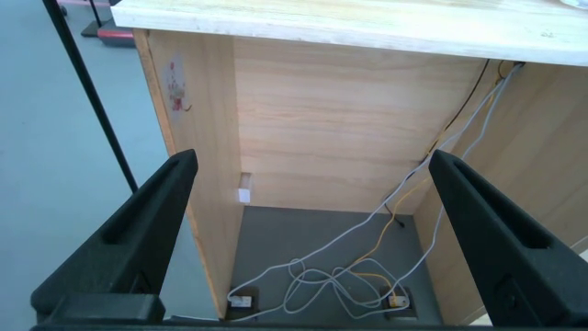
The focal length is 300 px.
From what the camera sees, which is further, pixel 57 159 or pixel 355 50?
pixel 57 159

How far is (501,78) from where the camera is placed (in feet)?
2.906

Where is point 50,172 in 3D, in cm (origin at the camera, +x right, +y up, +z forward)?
(-112.2, -1.1, 144.0)

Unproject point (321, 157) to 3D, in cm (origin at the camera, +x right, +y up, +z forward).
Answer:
(9.7, 4.5, 115.4)

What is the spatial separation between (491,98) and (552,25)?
636 mm

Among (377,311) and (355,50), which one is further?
(377,311)

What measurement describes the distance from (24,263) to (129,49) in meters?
1.636

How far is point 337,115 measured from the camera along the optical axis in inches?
40.06

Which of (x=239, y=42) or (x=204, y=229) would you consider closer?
(x=204, y=229)

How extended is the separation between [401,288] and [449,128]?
61.1 centimetres

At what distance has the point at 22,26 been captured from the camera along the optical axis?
217.1 cm

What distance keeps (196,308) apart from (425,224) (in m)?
0.925

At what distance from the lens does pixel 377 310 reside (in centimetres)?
112.3

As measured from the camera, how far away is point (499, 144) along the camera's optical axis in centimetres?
90.2

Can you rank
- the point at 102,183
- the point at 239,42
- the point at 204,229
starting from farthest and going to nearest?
the point at 102,183 > the point at 239,42 > the point at 204,229

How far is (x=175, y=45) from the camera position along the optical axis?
440mm

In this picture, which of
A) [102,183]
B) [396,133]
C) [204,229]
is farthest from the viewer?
[102,183]

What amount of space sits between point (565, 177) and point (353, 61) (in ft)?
1.885

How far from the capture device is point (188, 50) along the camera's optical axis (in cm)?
49.2

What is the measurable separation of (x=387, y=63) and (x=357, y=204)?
0.651 meters

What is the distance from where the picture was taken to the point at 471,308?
980 millimetres

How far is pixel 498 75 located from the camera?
0.888 meters

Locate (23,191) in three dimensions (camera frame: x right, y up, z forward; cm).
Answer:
(-117.6, -9.4, 136.0)
